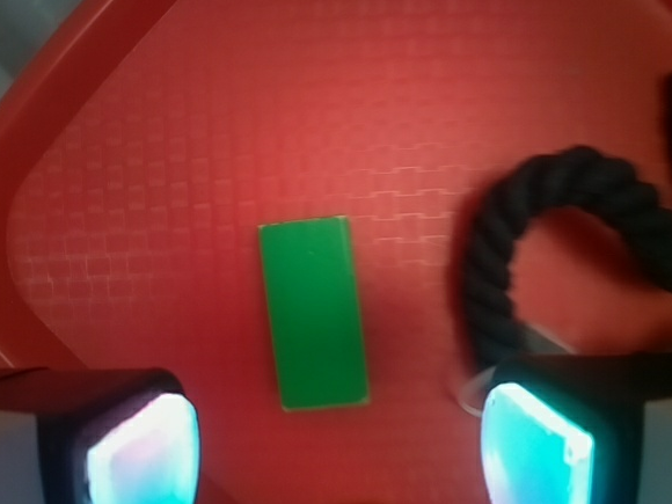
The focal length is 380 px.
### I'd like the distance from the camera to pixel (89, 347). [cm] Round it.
14 centimeters

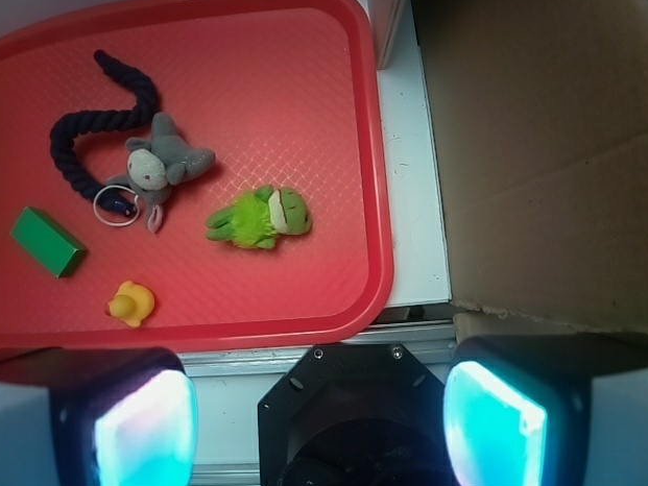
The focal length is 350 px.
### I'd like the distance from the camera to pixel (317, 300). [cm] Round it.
31 centimeters

